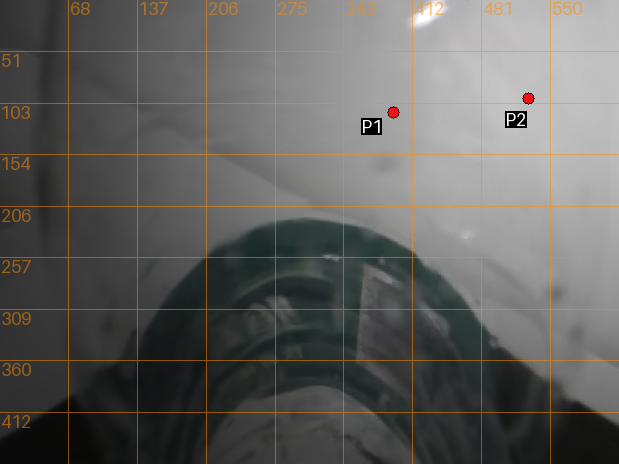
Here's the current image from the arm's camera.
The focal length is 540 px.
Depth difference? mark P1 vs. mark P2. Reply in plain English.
Depth difference is 6.4 centimeters.
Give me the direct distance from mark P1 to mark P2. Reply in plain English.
I'd say 10.4 centimeters.
